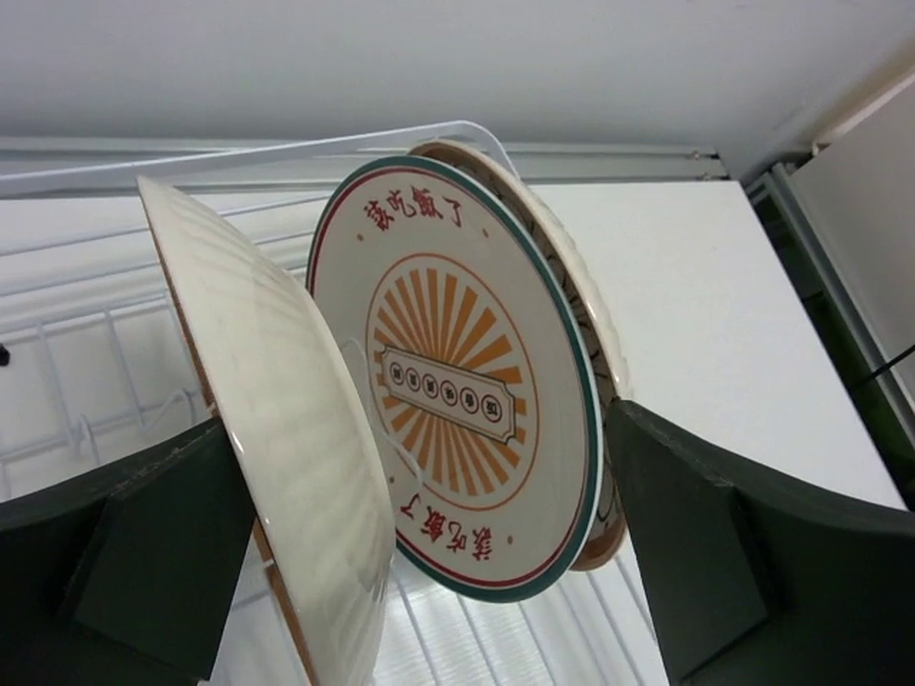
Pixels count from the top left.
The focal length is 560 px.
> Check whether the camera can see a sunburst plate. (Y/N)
Y
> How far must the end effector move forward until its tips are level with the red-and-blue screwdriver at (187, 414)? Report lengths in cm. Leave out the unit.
Not in frame
